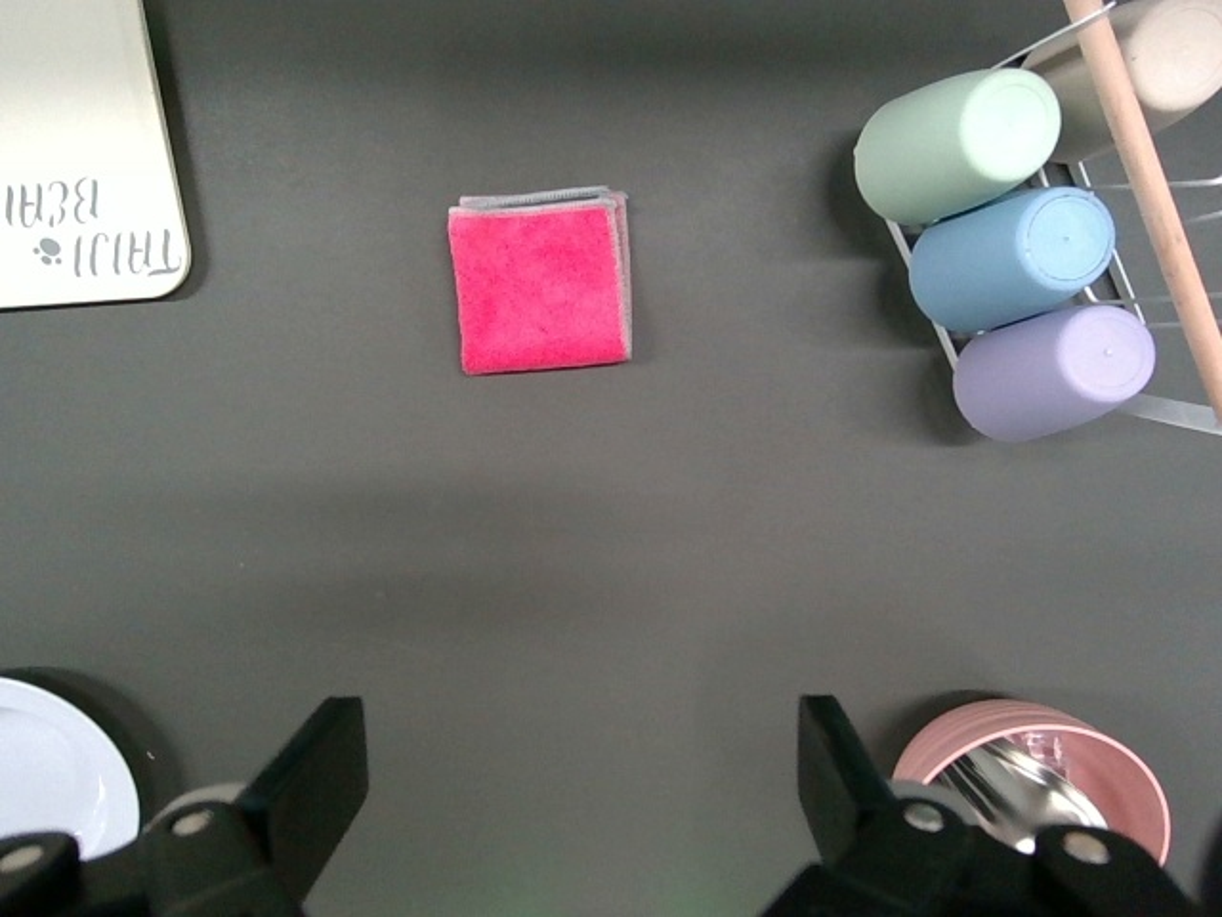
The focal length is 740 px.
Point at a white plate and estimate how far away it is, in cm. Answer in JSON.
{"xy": [65, 778], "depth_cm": 61.3}
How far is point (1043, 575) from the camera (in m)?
0.575
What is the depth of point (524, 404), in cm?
55.2
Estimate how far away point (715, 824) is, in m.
0.629
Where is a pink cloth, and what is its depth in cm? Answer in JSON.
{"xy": [541, 262], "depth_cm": 51.4}
